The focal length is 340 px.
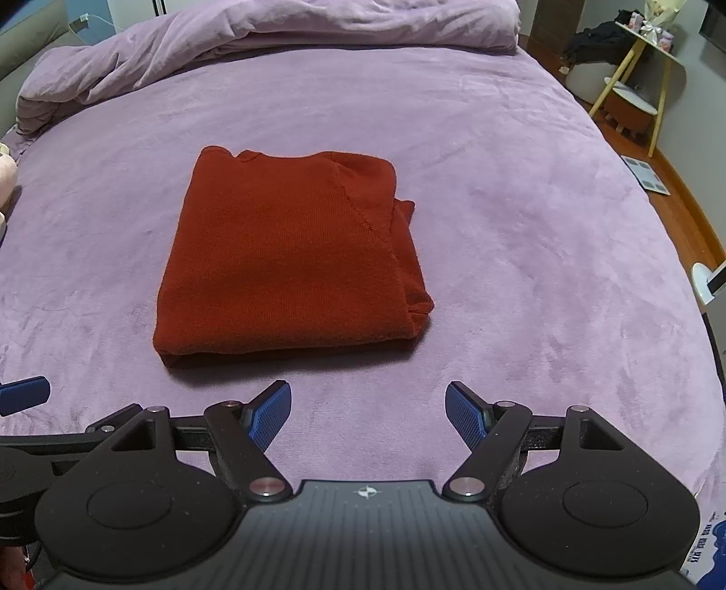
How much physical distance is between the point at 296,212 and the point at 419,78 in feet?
1.34

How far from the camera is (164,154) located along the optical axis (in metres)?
0.39

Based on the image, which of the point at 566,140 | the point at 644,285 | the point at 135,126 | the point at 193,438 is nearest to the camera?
the point at 193,438

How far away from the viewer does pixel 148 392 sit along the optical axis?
8.24 inches

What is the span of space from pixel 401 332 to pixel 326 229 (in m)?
0.11

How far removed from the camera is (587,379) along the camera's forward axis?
0.726 ft

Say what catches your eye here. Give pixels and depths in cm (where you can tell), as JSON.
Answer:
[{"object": "wooden floor", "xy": [681, 213]}, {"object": "bunched purple duvet", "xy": [272, 41], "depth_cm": 61.8}, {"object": "yellow-legged side table", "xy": [662, 104]}]

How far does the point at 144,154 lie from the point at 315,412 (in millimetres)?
466

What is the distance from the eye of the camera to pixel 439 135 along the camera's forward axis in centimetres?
37.8

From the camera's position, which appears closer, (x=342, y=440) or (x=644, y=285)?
(x=342, y=440)

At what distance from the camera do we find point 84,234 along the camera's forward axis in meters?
0.31

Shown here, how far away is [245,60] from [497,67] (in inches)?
22.87

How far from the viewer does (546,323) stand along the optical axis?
25.7 cm

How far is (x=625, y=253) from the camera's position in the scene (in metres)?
0.27

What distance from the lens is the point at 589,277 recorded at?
0.875ft

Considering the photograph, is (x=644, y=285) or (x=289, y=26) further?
(x=289, y=26)

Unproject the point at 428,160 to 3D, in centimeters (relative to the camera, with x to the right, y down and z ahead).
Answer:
(6.8, -16.6, 35.4)

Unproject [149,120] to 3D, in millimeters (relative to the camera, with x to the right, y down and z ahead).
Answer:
(-412, -352, 466)
